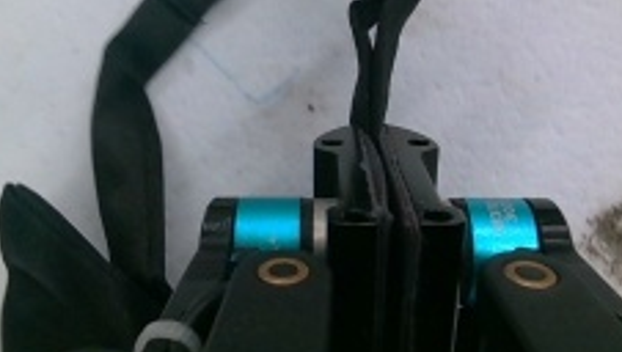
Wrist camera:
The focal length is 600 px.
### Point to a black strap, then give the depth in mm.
(141, 78), 147 mm

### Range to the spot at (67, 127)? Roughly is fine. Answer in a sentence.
Along the camera's viewing axis, the spot at (67, 127) is 145 mm out.

